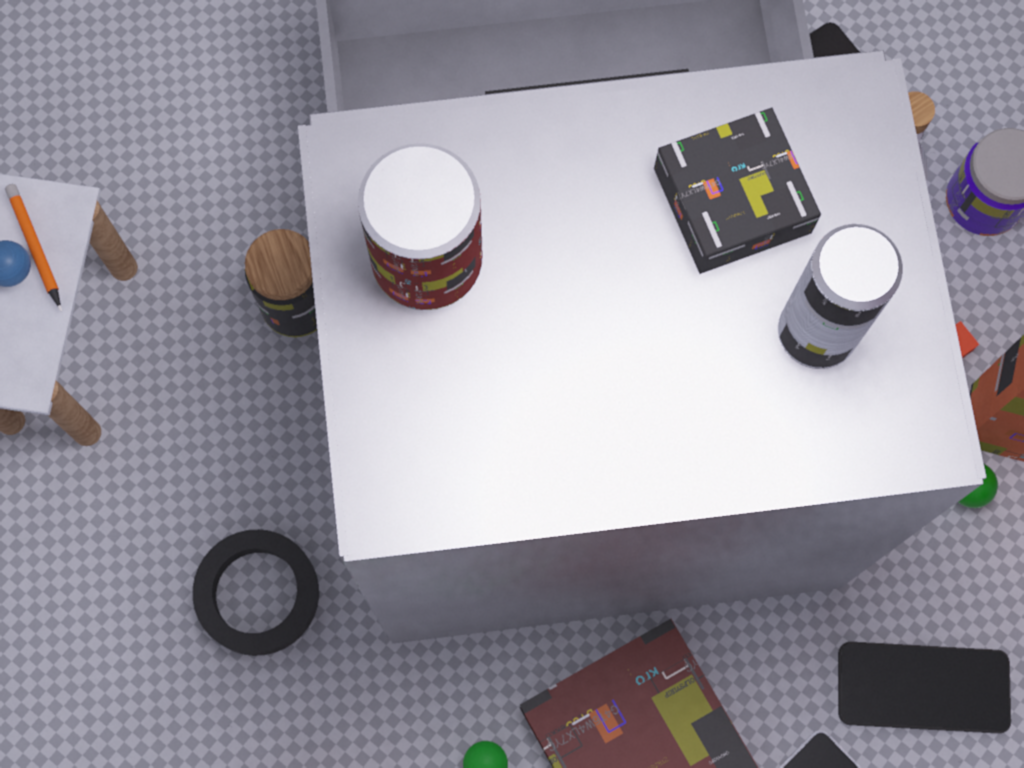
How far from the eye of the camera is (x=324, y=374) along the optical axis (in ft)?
3.542

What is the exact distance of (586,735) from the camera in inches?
56.84

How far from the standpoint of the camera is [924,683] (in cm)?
148.2

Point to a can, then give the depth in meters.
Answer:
(839,295), 0.955 meters

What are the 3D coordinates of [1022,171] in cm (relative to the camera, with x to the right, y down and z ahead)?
(46.7, -19.5, 151.9)

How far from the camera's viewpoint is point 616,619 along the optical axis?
1.504 metres

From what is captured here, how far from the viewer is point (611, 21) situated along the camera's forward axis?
1.483 meters

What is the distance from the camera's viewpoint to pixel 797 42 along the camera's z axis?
1.363 m

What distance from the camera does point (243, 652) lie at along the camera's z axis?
4.830ft

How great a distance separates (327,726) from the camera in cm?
147.8

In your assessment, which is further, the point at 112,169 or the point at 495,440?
the point at 112,169

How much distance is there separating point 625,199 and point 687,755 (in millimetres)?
558

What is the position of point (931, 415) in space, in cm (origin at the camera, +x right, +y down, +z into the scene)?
(27.2, 2.0, 107.5)

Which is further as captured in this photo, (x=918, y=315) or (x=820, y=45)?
(x=820, y=45)

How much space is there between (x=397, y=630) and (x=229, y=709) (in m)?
0.188

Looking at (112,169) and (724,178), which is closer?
(724,178)

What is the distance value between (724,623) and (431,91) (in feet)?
1.788

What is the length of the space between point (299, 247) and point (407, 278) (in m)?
0.457
